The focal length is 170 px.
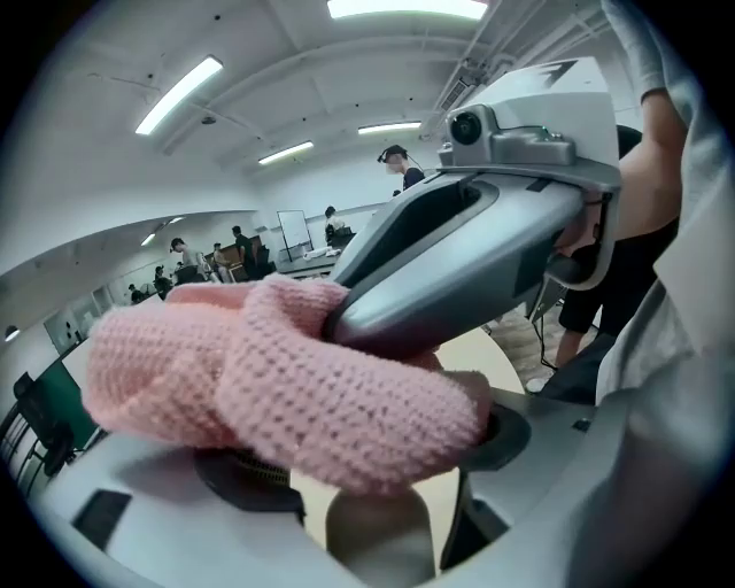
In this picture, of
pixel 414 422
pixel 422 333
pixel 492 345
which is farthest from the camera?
pixel 492 345

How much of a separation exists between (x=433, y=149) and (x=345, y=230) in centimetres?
362.4

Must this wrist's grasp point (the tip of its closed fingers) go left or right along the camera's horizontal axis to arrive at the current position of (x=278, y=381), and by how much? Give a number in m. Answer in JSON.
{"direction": "left", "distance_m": 0.032}

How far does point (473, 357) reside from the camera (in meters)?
0.37

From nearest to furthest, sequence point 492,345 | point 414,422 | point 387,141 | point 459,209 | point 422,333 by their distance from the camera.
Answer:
point 414,422 → point 422,333 → point 459,209 → point 492,345 → point 387,141

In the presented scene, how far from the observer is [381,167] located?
3.92 m

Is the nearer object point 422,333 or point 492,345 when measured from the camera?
point 422,333

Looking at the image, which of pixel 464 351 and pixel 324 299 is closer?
pixel 324 299

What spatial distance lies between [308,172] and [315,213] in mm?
1135

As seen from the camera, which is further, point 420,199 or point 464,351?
point 464,351

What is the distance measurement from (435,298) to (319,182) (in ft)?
17.39

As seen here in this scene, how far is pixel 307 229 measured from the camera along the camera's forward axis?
4.71 metres

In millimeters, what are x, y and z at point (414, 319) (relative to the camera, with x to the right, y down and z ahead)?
(17, 8, 60)

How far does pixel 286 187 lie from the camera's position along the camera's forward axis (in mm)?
4176

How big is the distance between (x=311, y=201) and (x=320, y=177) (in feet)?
2.31

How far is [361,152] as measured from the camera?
3747mm

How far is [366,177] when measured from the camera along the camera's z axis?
405.7cm

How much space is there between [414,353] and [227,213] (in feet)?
19.25

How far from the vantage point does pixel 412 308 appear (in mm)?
58

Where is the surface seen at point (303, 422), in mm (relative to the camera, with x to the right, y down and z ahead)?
(-17, 34, 40)

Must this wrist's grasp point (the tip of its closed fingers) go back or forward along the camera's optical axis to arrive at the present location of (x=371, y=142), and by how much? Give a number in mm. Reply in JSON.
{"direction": "forward", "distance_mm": 3517}

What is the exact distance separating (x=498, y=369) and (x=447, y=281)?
0.41 meters

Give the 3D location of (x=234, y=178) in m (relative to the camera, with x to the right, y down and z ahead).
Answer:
(-3.525, -3.182, 3.437)

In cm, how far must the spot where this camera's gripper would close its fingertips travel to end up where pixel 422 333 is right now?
6.1

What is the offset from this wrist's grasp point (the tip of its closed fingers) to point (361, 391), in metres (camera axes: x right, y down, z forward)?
(-0.010, -0.027, -0.065)

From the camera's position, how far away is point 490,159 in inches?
2.99

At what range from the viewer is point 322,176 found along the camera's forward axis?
4053 mm
